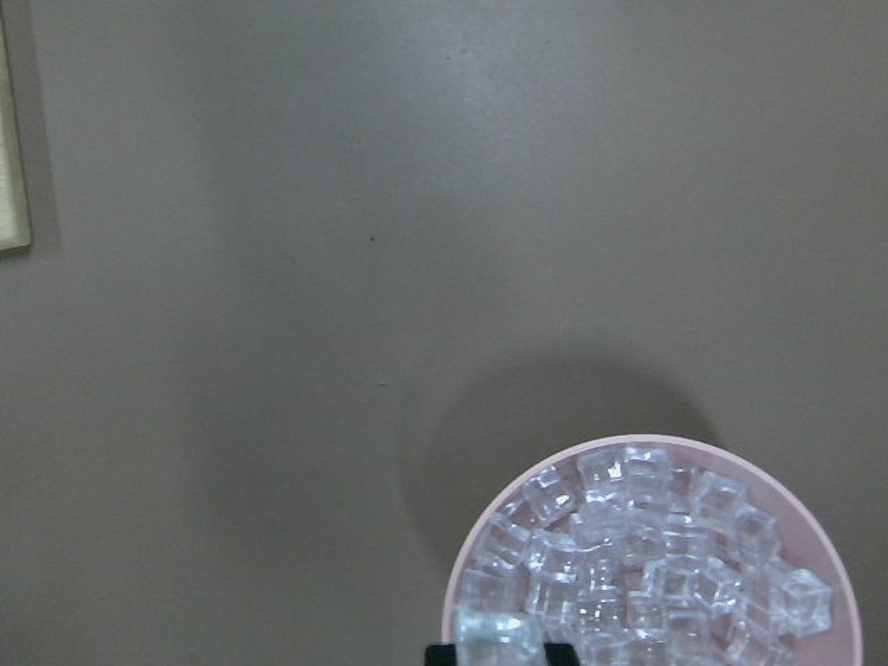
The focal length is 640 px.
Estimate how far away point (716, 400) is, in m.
0.406
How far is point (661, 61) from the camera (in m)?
0.417
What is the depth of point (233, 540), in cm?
41.8
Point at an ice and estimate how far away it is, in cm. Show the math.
Location: (491, 638)
Edges: (457, 638), (543, 638)
Apparent size = 543 - 457 = 86 px
True size: about 1.9 cm
Depth = focal length * true size / apparent size = 640 * 1.9 / 86 = 14.1 cm
